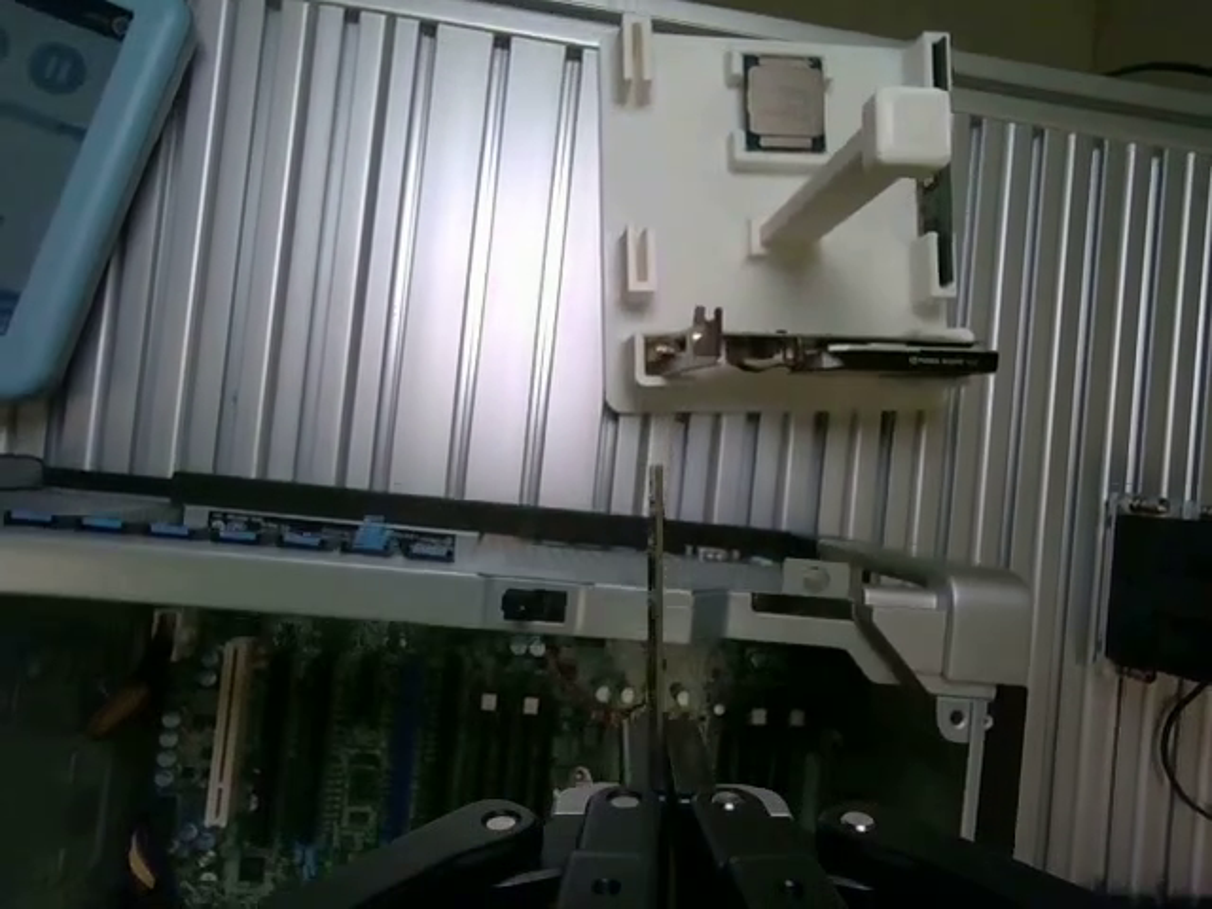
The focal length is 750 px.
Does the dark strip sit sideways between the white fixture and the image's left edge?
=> no
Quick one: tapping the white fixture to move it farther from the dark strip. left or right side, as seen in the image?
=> right
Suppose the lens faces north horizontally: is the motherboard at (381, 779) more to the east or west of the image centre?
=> west
